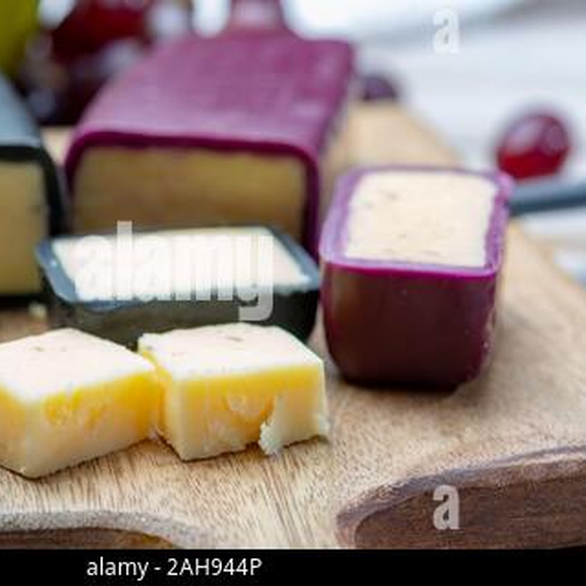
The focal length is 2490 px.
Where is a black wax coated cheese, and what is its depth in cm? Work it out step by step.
Location: (176, 310)
Edge pixels: (48, 303), (315, 299)
Size in the image = √((315 - 48)² + (303 - 299)²) = 267 px
True size ≈ 5.7 cm
Distance from the camera = focal length · true size / size in the image = 2490 · 5.7 / 267 = 53.2 cm
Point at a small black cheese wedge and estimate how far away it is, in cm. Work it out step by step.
Location: (180, 281)
Edge pixels: (48, 281), (315, 281)
Size in the image = 315 - 48 = 267 px
True size ≈ 5.8 cm
Distance from the camera = focal length · true size / size in the image = 2490 · 5.8 / 267 = 54.1 cm
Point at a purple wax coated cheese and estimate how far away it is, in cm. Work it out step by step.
Location: (220, 123)
Edge pixels: (70, 182), (348, 86)
Size in the image = √((348 - 70)² + (182 - 86)²) = 294 px
True size ≈ 7.0 cm
Distance from the camera = focal length · true size / size in the image = 2490 · 7.0 / 294 = 59.3 cm
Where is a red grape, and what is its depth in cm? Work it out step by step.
Location: (533, 145)
Edge pixels: (499, 165), (564, 129)
Size in the image = √((564 - 499)² + (165 - 129)²) = 74 px
True size ≈ 2.2 cm
Distance from the camera = focal length · true size / size in the image = 2490 · 2.2 / 74 = 74.0 cm
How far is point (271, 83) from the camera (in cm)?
62.8
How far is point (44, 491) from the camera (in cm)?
49.0
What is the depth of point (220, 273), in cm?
54.4
